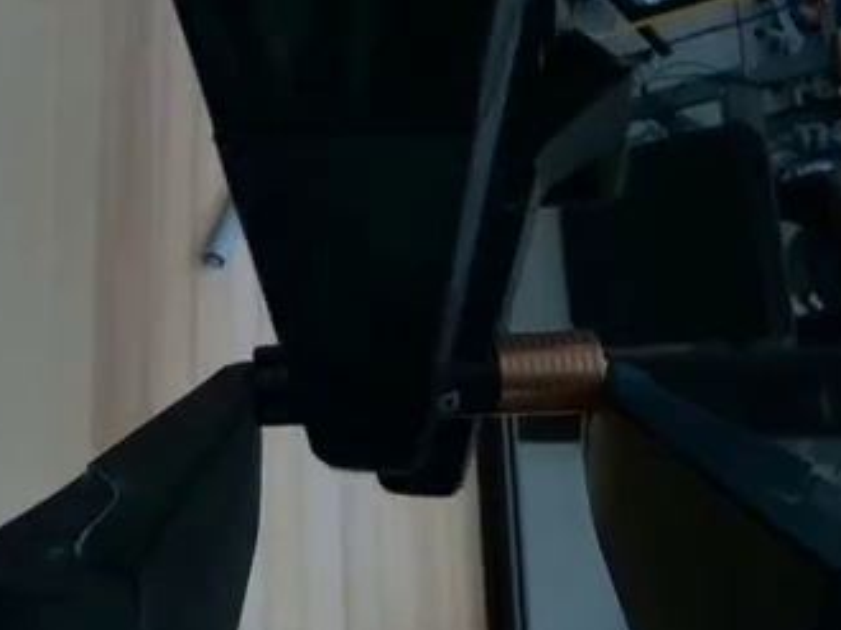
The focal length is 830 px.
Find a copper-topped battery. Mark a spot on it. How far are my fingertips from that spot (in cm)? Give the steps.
Where the fingertips would meet: at (416, 397), depth ≈ 10.9 cm
Copper-topped battery: at (551, 363), depth ≈ 9.7 cm
Forward = object depth − fingertip depth = 9.7 − 10.9 = -1.2 cm
Right of the fingertips ≈ 1.5 cm
Down from the fingertips ≈ -0.6 cm
Distance = √(forward² + right² + down²) = √((-1.2)² + 1.5² + (-0.6)²) = 2.0 cm
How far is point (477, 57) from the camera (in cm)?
7.7
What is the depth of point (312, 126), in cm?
8.2
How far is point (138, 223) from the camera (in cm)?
34.4
